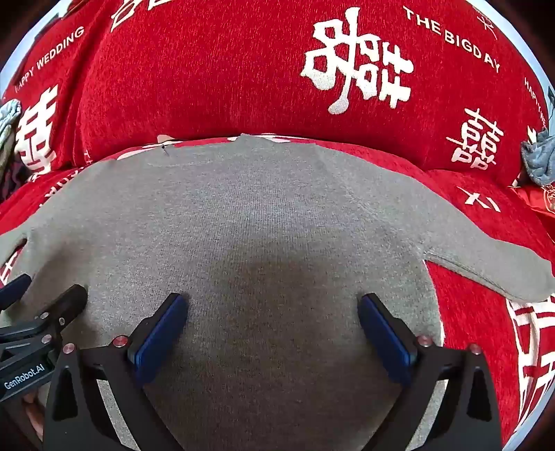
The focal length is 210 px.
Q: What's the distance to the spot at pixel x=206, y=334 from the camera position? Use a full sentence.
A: The spot at pixel x=206, y=334 lies at roughly 95 mm from the camera.
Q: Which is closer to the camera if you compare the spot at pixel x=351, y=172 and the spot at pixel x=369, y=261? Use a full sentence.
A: Checking the spot at pixel x=351, y=172 against the spot at pixel x=369, y=261, the one with less depth is the spot at pixel x=369, y=261.
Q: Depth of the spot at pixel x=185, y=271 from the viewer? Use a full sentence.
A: Judging by eye, the spot at pixel x=185, y=271 is 122 mm from the camera.
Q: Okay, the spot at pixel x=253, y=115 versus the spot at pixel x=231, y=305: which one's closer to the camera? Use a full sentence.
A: Comparing the spot at pixel x=253, y=115 with the spot at pixel x=231, y=305, the nearer to the camera is the spot at pixel x=231, y=305.
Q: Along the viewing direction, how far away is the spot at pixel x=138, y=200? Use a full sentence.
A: The photo places the spot at pixel x=138, y=200 at a depth of 178 mm.
